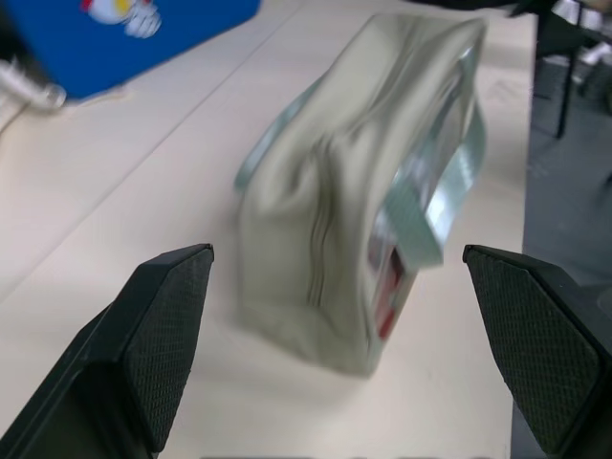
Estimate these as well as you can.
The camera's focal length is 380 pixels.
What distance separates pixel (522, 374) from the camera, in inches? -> 3.0 in
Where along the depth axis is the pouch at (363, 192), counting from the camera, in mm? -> 170 mm
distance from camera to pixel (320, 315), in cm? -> 21.0 cm
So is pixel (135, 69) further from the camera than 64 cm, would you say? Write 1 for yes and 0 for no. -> 0
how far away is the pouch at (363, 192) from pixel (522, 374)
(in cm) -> 10.6 cm
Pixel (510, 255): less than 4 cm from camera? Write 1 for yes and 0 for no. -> 0
